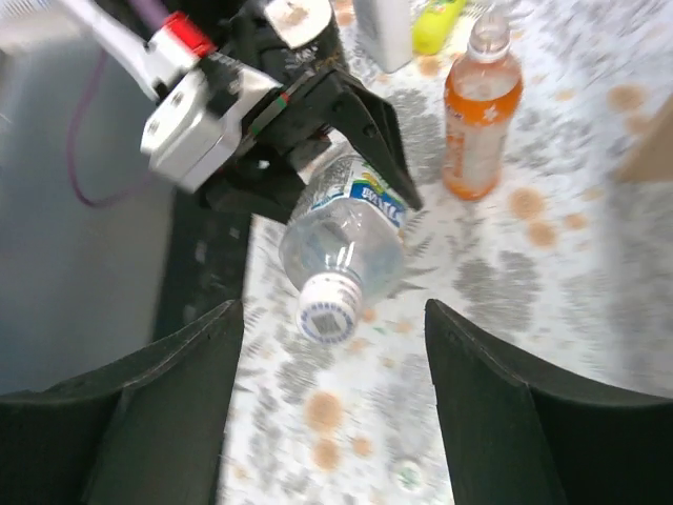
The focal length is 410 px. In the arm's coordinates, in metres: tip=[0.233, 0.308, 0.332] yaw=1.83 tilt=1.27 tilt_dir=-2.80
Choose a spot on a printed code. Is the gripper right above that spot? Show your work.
Printed code: at (326, 323)
Spot straight below the gripper: (358, 334)
Error right in the image ≈ -0.014 m
Error up in the image ≈ 0.005 m
Image right, in the arm's axes = (cos(yaw), sin(yaw)) = (cos(1.83), sin(1.83)) = (-0.256, 0.967)
Image up, in the arm's axes = (-sin(yaw), cos(yaw)) = (-0.967, -0.256)
Move = error right × image right + error up × image up = -0.014 × (-0.256, 0.967) + 0.005 × (-0.967, -0.256) = (-0.001, -0.015) m
Target = tip + move = (0.233, 0.308) + (-0.001, -0.015) = (0.232, 0.293) m
Length of the move = √((-0.001)² + (-0.015)²) = 0.015 m
Lined up (within 0.02 m)? 0.015 < 0.02, so yes
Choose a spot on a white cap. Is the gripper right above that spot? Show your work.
White cap: at (330, 299)
Spot straight below the gripper: (358, 334)
Error right in the image ≈ -0.011 m
Error up in the image ≈ 0.014 m
Image right, in the arm's axes = (cos(yaw), sin(yaw)) = (cos(1.83), sin(1.83)) = (-0.256, 0.967)
Image up, in the arm's axes = (-sin(yaw), cos(yaw)) = (-0.967, -0.256)
Move = error right × image right + error up × image up = -0.011 × (-0.256, 0.967) + 0.014 × (-0.967, -0.256) = (-0.011, -0.014) m
Target = tip + move = (0.233, 0.308) + (-0.011, -0.014) = (0.222, 0.294) m
Length of the move = √((-0.011)² + (-0.014)²) = 0.018 m
Lined up (within 0.02 m)? 0.018 < 0.02, so yes
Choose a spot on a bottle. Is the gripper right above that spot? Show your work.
Bottle: at (485, 81)
Spot straight below the gripper: (358, 334)
Error right in the image ≈ 0.086 m
Error up in the image ≈ 0.209 m
Image right, in the arm's axes = (cos(yaw), sin(yaw)) = (cos(1.83), sin(1.83)) = (-0.256, 0.967)
Image up, in the arm's axes = (-sin(yaw), cos(yaw)) = (-0.967, -0.256)
Move = error right × image right + error up × image up = 0.086 × (-0.256, 0.967) + 0.209 × (-0.967, -0.256) = (-0.224, 0.030) m
Target = tip + move = (0.233, 0.308) + (-0.224, 0.030) = (0.009, 0.338) m
Length of the move = √((-0.224)² + 0.030²) = 0.226 m
Lined up (within 0.02 m)? 0.226 ≥ 0.02, so no
